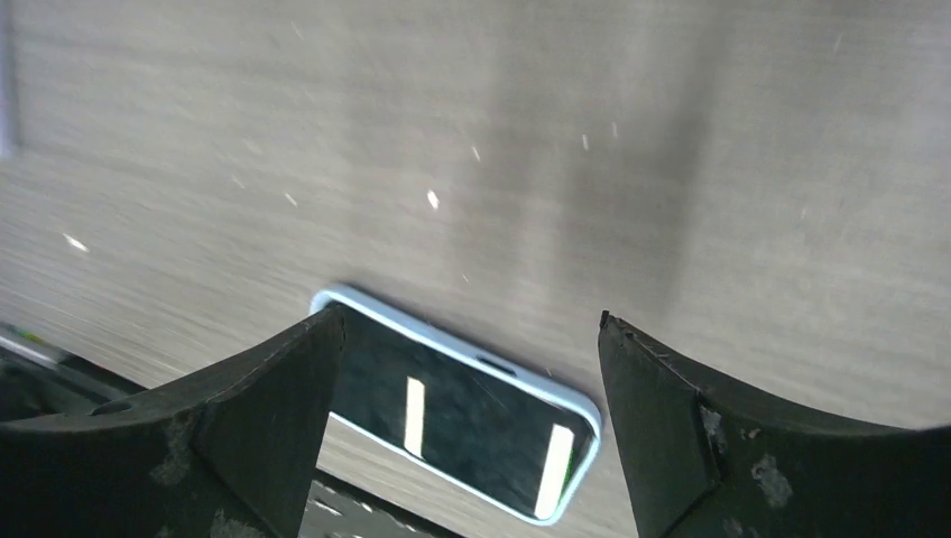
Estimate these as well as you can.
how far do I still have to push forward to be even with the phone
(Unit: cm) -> Approx. 1.2 cm
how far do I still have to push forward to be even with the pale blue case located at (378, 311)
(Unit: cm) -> Approx. 5.6 cm
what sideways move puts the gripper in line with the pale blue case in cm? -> 4.7 cm to the left
